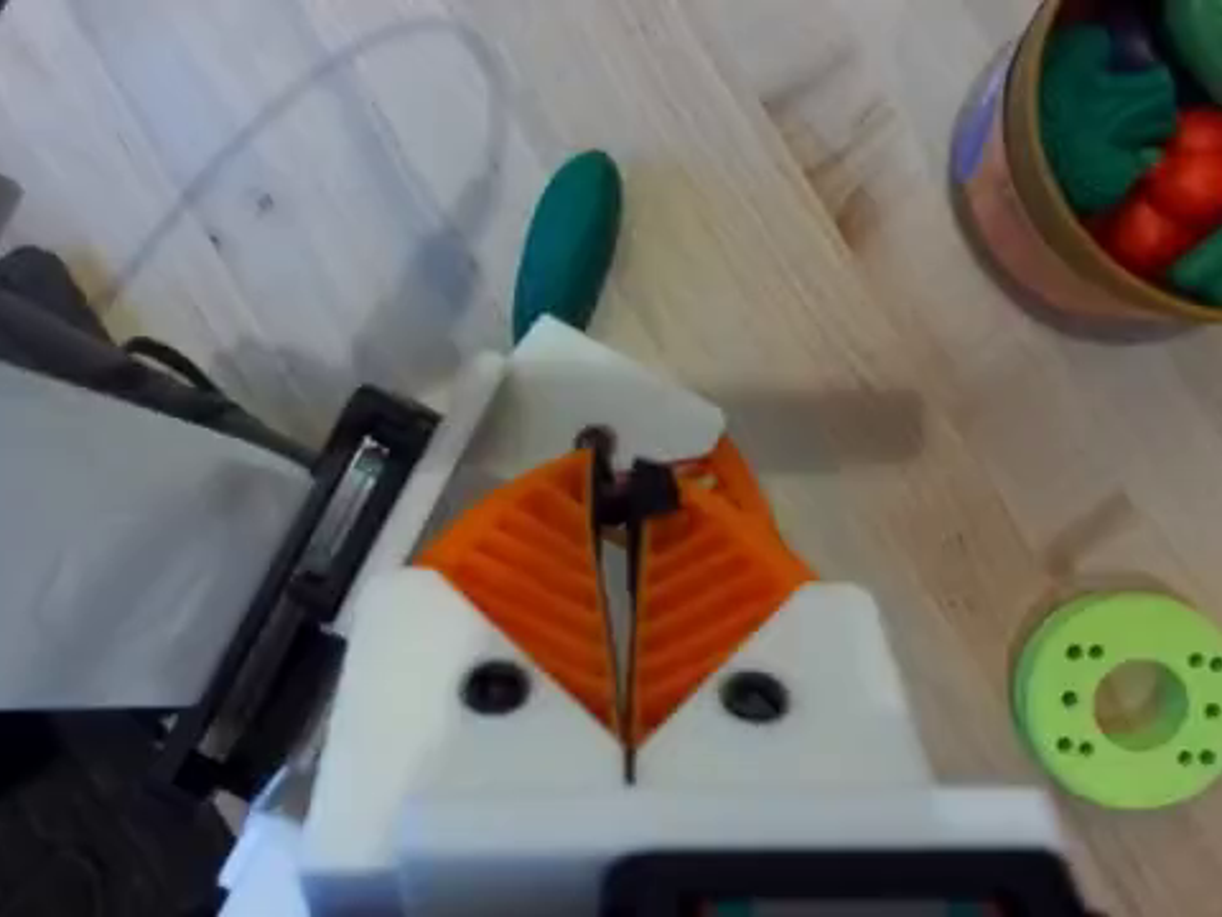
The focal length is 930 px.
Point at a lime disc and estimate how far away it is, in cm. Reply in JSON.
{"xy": [1129, 694], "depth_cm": 39.2}
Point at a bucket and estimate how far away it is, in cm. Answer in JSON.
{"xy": [1004, 207], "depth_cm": 33.1}
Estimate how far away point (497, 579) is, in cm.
16.4
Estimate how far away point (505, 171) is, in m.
0.393
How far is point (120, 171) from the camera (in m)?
0.397
